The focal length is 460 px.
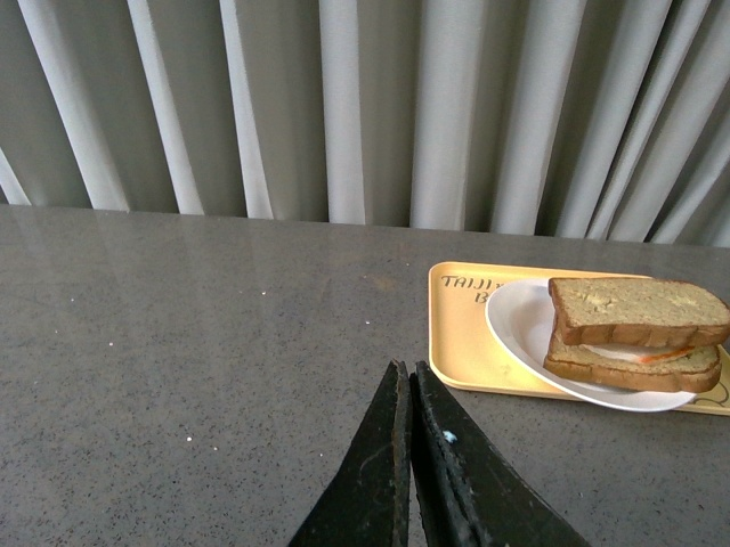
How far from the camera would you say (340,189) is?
693mm

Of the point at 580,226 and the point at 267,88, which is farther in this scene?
the point at 580,226

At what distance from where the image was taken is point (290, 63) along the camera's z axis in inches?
24.10

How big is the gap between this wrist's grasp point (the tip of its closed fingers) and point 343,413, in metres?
0.315

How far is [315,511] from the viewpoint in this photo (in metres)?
0.060

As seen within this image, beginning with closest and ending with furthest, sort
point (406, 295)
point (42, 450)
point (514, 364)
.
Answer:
1. point (42, 450)
2. point (514, 364)
3. point (406, 295)

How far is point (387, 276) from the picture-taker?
0.598 metres

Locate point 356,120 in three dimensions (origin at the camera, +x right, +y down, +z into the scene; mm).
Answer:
(-12, -218, 619)

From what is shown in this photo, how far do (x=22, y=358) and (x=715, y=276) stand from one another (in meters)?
0.840

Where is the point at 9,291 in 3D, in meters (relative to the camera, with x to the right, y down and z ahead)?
(-0.443, 0.014, 0.562)

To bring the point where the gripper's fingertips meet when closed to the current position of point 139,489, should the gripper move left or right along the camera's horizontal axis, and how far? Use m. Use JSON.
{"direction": "left", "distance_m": 0.177}

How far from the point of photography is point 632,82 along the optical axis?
1.820ft

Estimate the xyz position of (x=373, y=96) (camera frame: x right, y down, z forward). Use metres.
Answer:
(0.012, -0.249, 0.614)

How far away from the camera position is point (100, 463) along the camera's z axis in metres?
0.355

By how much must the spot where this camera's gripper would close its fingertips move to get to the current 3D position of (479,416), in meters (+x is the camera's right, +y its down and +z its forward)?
(0.091, 0.098, 0.295)

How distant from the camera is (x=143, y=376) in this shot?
17.22 inches

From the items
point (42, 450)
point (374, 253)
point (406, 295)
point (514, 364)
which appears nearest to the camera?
point (42, 450)

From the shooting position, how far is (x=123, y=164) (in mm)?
726

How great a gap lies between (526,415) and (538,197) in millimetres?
379

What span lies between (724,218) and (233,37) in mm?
729

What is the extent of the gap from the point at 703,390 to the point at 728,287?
29.9cm

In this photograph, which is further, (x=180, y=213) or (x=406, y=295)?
(x=180, y=213)

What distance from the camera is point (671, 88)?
561 mm

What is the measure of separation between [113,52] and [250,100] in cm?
22.6

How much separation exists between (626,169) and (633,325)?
0.337m

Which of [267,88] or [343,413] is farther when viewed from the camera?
[267,88]

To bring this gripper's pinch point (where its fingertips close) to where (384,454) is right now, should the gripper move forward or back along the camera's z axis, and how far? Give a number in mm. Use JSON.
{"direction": "back", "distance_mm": 32}
